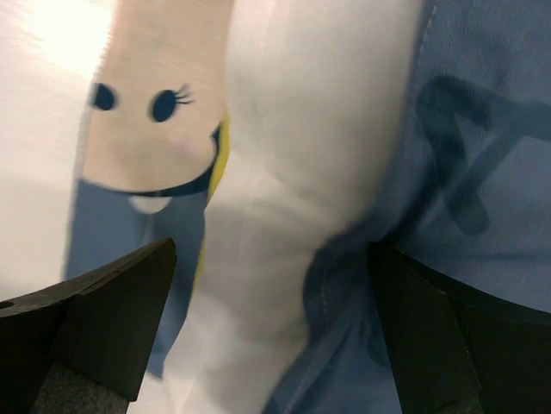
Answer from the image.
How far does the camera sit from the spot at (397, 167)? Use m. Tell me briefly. It's about 0.128m away.
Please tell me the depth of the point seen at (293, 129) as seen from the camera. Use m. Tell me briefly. About 0.113m.
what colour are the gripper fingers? black
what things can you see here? there's some soft-looking material with a cartoon face and dark markings on it, a pale surface, and two gripper fingers.
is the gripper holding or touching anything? it looks like the gripper is up against some bunched material, but it's hard to tell if it has a firm hold.
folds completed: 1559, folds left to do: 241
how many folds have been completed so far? 1559 folds have been completed so far.
